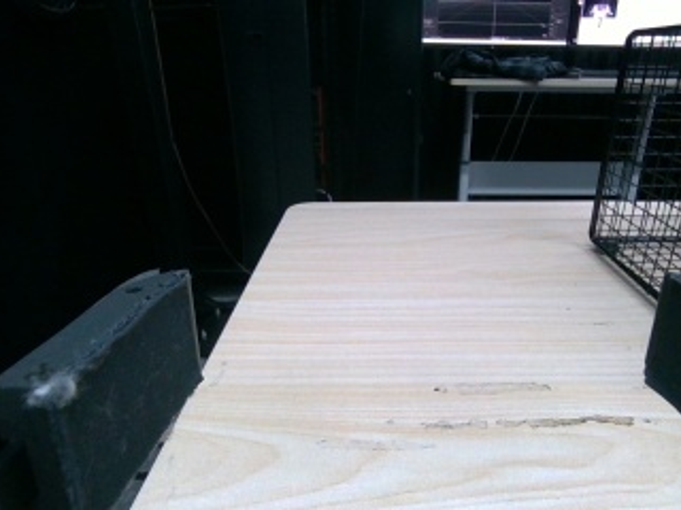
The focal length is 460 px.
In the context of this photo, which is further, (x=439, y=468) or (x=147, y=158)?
(x=147, y=158)

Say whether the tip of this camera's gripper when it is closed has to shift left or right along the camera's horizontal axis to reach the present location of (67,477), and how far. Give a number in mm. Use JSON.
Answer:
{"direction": "left", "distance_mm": 51}

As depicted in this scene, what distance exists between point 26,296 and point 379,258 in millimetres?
907

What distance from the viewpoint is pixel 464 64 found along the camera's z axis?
1.447 meters

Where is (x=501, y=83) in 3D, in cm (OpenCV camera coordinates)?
(51.3, -54.7, 143.2)

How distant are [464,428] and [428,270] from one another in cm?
16.2

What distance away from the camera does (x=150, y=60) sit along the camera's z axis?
49.85 inches

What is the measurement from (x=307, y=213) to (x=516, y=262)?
21.6 centimetres

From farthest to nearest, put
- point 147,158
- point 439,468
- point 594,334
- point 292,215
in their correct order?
point 147,158
point 292,215
point 594,334
point 439,468

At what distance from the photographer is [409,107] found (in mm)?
1604

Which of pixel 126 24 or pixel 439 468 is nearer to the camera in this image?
pixel 439 468

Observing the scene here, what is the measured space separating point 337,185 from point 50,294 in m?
1.012

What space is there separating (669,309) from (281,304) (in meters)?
0.253

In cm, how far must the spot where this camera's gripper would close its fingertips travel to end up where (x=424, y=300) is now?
19.7

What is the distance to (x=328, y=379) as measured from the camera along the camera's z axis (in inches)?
9.24

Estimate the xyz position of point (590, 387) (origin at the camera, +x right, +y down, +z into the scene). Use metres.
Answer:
(0.123, 0.066, 0.217)

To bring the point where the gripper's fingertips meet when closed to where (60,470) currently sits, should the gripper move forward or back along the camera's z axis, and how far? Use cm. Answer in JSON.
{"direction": "back", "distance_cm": 5.7}

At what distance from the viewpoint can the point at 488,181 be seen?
6.562 feet

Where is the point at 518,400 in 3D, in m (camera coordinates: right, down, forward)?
(0.084, 0.069, 0.212)

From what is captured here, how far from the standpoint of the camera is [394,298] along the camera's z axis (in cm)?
31.0

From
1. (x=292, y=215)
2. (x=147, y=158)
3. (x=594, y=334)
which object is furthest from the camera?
(x=147, y=158)

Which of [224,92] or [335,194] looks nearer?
[224,92]

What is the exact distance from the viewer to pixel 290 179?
157.2cm

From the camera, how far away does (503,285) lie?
12.63 inches

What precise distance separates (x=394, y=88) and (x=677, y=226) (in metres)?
1.314

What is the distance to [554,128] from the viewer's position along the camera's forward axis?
1912 mm

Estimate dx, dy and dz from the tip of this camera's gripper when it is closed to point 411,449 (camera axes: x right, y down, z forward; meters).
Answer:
(0.010, 0.073, 0.077)
